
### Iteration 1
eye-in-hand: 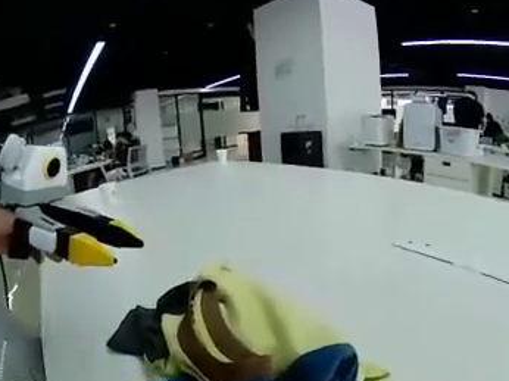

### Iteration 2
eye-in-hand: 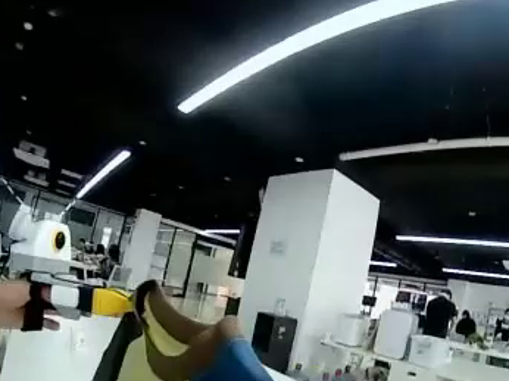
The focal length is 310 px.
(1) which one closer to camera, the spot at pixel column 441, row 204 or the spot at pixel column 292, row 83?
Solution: spot at pixel column 292, row 83
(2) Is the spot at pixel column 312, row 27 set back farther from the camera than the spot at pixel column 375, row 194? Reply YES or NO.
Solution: NO
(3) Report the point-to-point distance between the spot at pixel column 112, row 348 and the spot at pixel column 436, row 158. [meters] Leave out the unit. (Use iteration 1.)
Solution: 2.39
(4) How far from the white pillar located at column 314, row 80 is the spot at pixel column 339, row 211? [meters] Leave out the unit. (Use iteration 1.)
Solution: 2.47
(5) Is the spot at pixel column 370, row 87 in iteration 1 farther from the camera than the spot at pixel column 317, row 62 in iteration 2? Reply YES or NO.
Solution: YES
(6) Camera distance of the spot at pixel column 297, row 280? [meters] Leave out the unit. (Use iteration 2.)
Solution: 2.94
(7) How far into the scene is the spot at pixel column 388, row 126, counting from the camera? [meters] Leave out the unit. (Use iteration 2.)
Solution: 2.70
